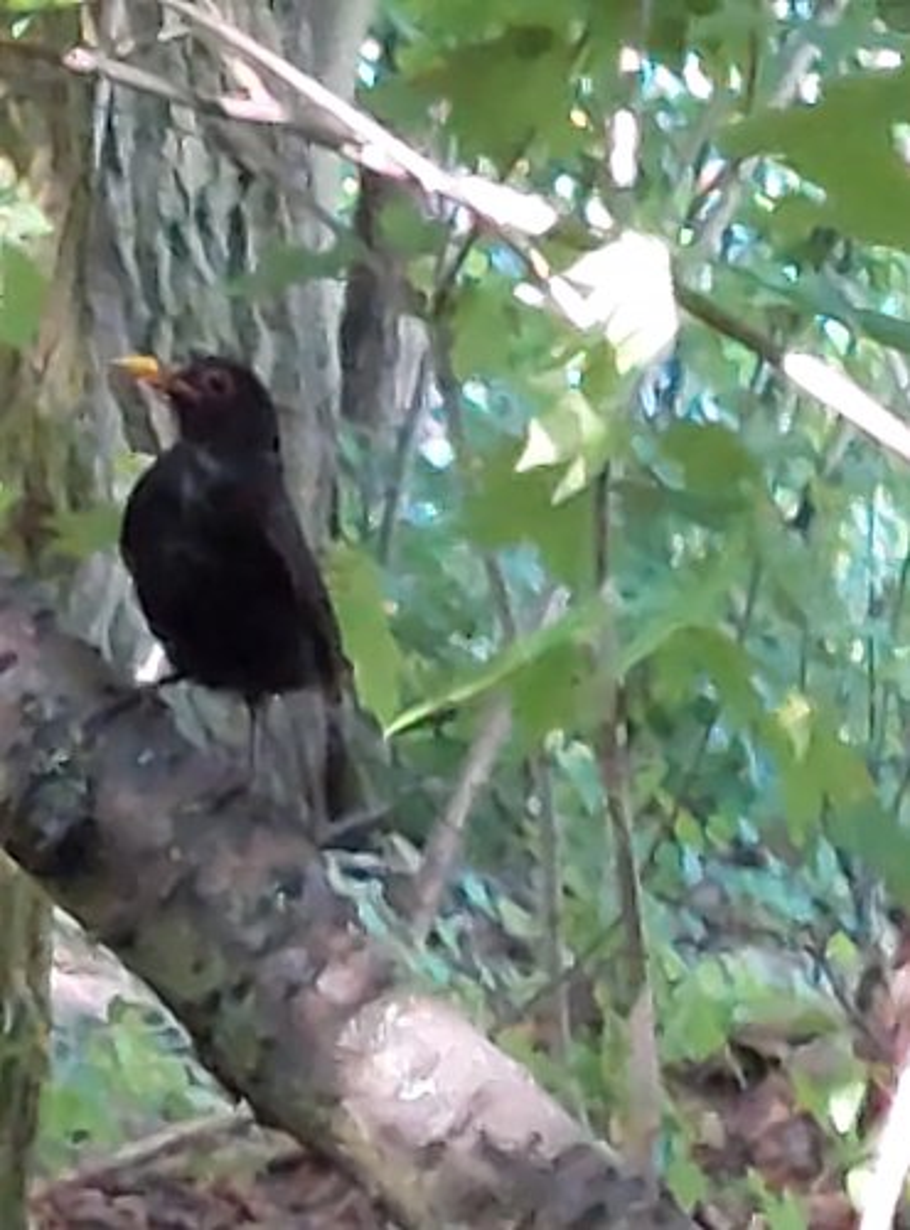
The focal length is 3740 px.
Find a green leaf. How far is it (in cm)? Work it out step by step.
Location: (507, 665)
Edges: (387, 734), (606, 608)
Apparent size = √((606 - 387)² + (734 - 608)²) = 253 px
Real size ≈ 8.2 cm
Depth = focal length × real size / apparent size = 3740 × 8.2 / 253 = 121.2 cm
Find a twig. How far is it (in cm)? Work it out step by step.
Location: (552, 913)
Edges: (539, 756), (576, 1110)
Apparent size = √((576 - 539)² + (1110 - 756)²) = 356 px
Real size ≈ 17.6 cm
Depth = focal length × real size / apparent size = 3740 × 17.6 / 356 = 184.9 cm
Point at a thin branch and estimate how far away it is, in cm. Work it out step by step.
Location: (458, 817)
Edges: (411, 933), (505, 697)
Apparent size = √((505 - 411)² + (933 - 697)²) = 254 px
Real size ≈ 12.9 cm
Depth = focal length × real size / apparent size = 3740 × 12.9 / 254 = 189.9 cm
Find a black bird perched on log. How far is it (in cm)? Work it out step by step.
Location: (227, 542)
Edges: (183, 370), (252, 763)
Apparent size = √((252 - 183)² + (763 - 370)²) = 399 px
Real size ≈ 19.7 cm
Depth = focal length × real size / apparent size = 3740 × 19.7 / 399 = 184.7 cm
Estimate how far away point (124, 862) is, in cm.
135.6
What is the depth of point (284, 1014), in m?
1.29
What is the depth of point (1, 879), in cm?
182.6
